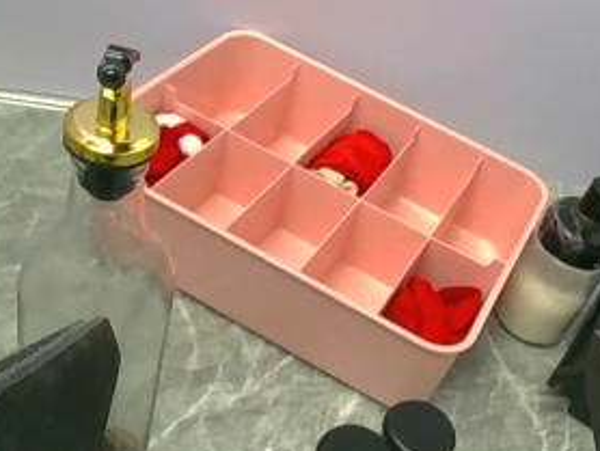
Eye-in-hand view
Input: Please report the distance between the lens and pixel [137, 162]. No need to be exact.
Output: 33 cm.
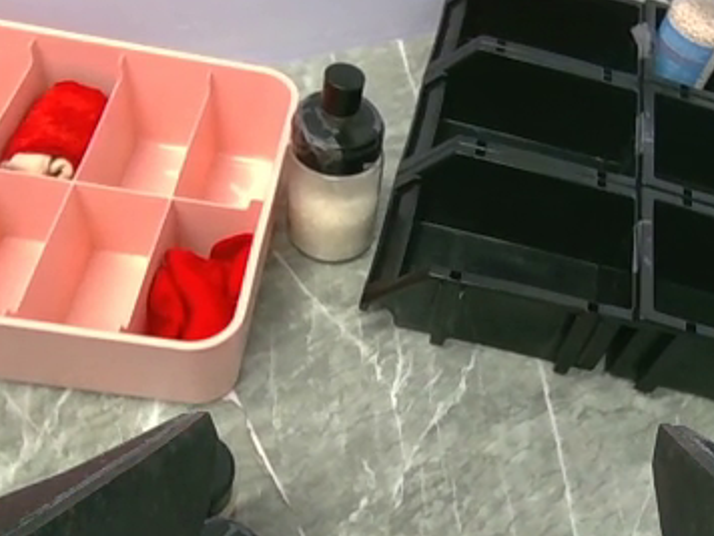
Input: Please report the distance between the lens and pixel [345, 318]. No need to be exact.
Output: 55 cm.
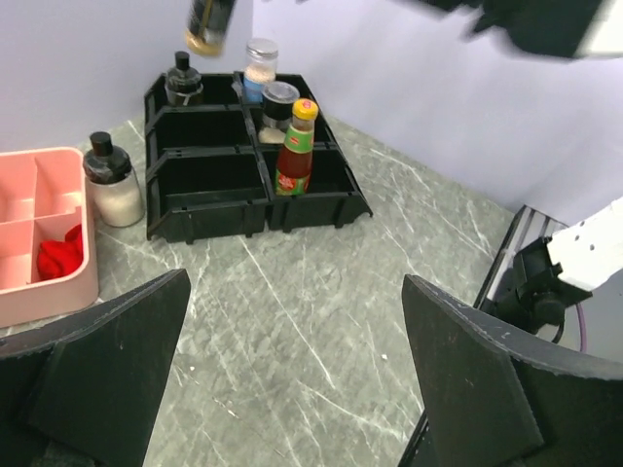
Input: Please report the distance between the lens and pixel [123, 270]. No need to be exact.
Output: 52 cm.
